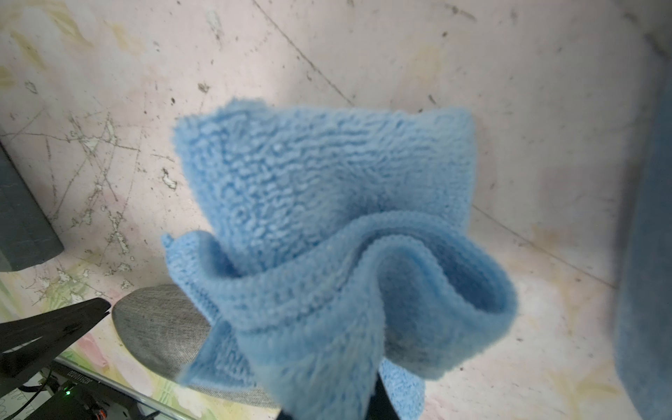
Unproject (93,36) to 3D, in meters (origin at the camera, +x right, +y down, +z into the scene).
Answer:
(-0.128, -0.085, 0.125)

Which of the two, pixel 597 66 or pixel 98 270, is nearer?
pixel 597 66

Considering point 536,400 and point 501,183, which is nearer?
point 501,183

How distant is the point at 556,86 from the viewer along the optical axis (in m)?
0.076

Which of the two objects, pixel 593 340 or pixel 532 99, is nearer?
pixel 532 99

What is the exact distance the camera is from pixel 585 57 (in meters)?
0.072

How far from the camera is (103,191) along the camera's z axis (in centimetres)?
17.0

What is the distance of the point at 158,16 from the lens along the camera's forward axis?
11.0cm

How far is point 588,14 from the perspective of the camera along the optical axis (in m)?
0.069

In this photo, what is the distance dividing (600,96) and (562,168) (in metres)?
0.022

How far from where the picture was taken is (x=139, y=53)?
0.120 m

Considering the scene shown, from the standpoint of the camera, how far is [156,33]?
4.48 inches

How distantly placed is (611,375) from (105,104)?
292 millimetres

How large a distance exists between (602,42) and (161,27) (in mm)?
171

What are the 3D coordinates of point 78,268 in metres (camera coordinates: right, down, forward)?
(-0.243, 0.055, 0.225)

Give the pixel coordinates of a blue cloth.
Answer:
[327, 218]

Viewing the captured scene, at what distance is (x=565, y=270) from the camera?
96 mm

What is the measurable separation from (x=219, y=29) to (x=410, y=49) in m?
0.083
